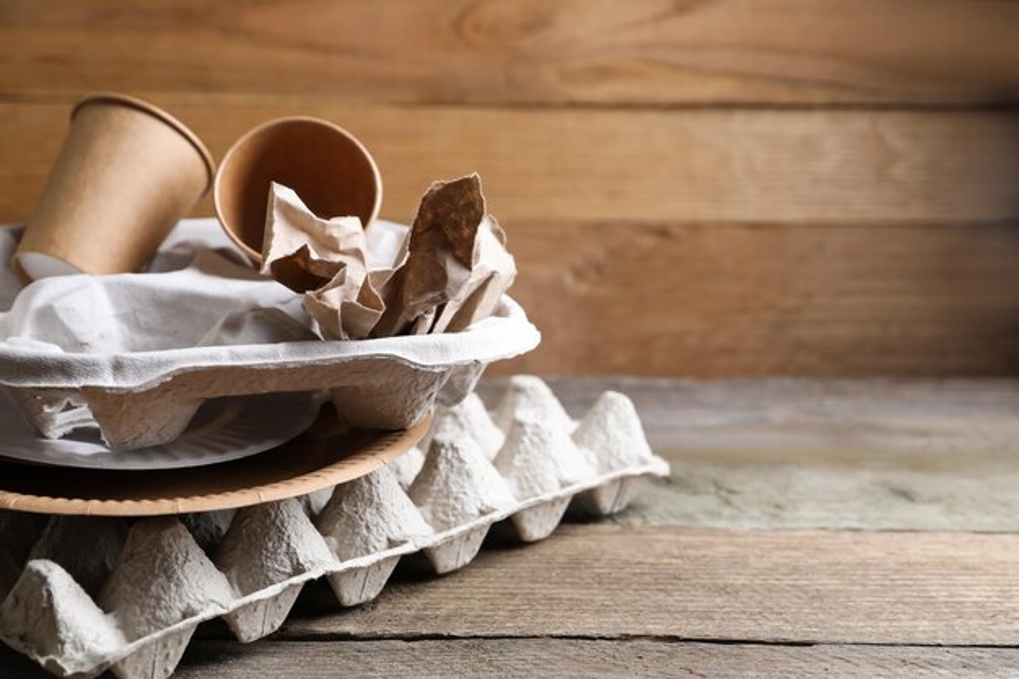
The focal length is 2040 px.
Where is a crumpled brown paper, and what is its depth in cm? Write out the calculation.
Position in the image: (412, 285)
Edge pixels: (262, 266), (513, 266)
Size in pixels = 513 − 262 = 251 px
True size ≈ 10.2 cm
Depth = focal length × true size ÷ size in pixels = 2040 × 10.2 ÷ 251 = 82.9 cm
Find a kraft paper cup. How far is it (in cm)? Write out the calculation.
Position in the image: (114, 189)
Edge pixels: (34, 277), (176, 119)
Size in pixels = √((176 − 34)² + (277 − 119)²) = 212 px
True size ≈ 10.0 cm
Depth = focal length × true size ÷ size in pixels = 2040 × 10.0 ÷ 212 = 96.2 cm
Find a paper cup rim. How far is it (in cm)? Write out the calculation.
Position in the image: (275, 124)
Edge pixels: (212, 196), (370, 152)
Size in pixels = √((370 − 212)² + (196 − 152)²) = 164 px
True size ≈ 7.5 cm
Depth = focal length × true size ÷ size in pixels = 2040 × 7.5 ÷ 164 = 93.3 cm
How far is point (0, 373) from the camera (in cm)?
78.9
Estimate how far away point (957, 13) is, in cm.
125.9
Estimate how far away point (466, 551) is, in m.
0.91
